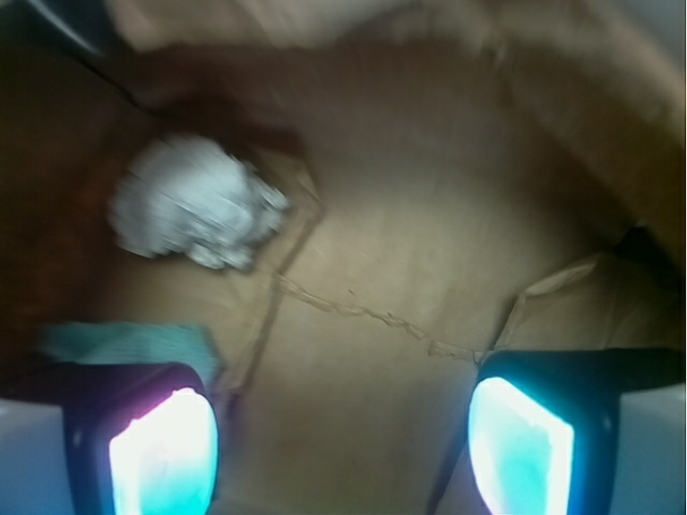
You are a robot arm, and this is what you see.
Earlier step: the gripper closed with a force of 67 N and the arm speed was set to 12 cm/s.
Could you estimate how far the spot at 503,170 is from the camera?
In this image, the depth of the spot at 503,170 is roughly 15.6 centimeters.
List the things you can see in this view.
Crumpled white item, teal cloth-like item, cardboard box, two glowing gripper fingers
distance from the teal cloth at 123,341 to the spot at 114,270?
The vector from the teal cloth at 123,341 to the spot at 114,270 has a length of 3.3 centimeters.
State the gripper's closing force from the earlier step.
67 N
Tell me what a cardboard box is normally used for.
It is normally used for storing, packing or shipping things.
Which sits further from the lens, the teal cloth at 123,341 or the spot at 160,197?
Given the spot at 160,197 and the teal cloth at 123,341, the farther one from the lens is the teal cloth at 123,341.
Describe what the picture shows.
A gripper with two brightly lit fingers points down into a brown cardboard box holding a crumpled white item and a flat teal item.
